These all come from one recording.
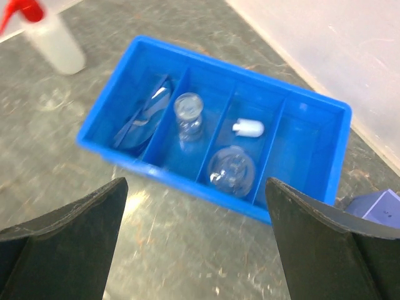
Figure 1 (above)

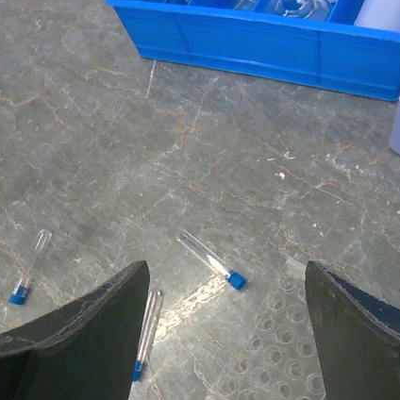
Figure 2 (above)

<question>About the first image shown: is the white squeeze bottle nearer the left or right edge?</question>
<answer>left</answer>
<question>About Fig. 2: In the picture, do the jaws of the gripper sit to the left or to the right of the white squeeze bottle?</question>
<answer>left</answer>
